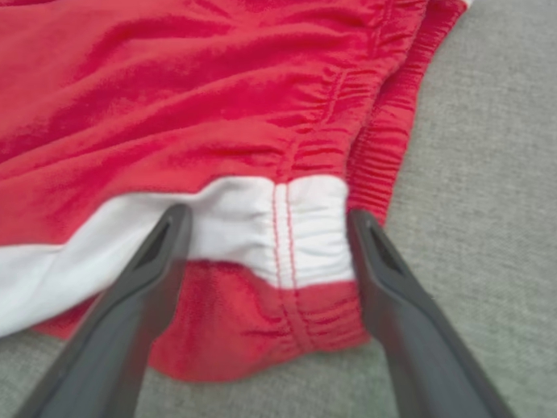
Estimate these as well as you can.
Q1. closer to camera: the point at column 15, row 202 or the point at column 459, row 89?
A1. point at column 15, row 202

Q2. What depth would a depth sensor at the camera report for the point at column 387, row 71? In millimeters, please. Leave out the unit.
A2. 137

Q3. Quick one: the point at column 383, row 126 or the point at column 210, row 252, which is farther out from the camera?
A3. point at column 383, row 126

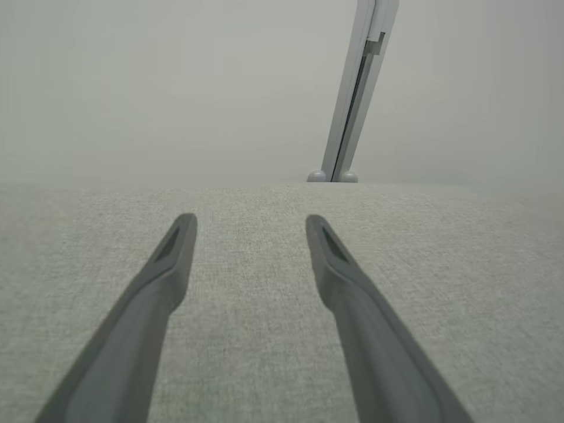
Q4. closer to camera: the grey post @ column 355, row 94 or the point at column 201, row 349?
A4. point at column 201, row 349

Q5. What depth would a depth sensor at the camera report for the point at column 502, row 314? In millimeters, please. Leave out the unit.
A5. 161

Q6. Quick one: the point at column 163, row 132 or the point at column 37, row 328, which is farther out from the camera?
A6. point at column 163, row 132

